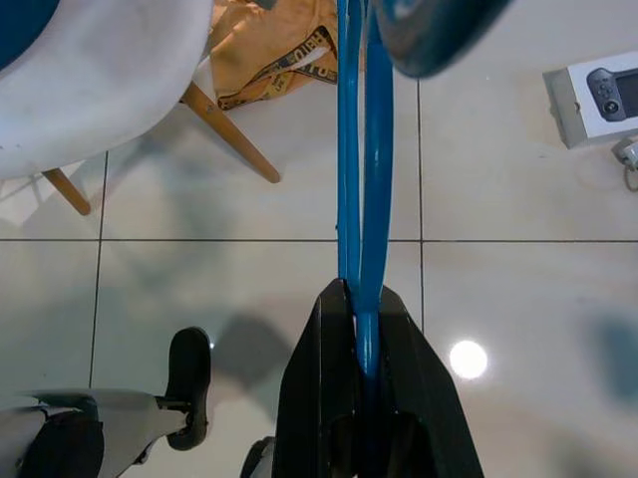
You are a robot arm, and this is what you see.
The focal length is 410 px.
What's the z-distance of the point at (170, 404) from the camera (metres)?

It's 0.558 metres away.

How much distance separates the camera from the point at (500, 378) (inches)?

Its depth is about 24.2 inches.

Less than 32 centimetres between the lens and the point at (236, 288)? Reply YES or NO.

NO

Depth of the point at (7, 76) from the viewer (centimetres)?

The camera is 28.9 centimetres from the point at (7, 76).

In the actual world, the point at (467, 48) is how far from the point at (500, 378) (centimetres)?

66.5 centimetres or so.

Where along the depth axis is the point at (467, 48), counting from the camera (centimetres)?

5.5 centimetres, roughly.

